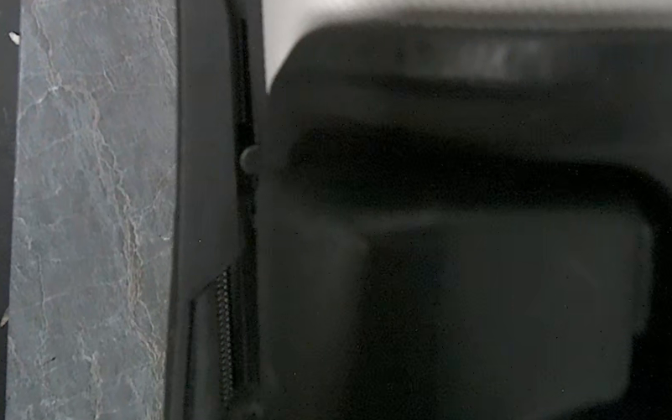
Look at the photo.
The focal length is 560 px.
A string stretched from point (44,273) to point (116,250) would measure 33mm.
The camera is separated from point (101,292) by 295mm.
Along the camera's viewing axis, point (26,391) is 303mm out.
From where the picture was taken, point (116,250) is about 289mm away.
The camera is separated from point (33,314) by 291mm.
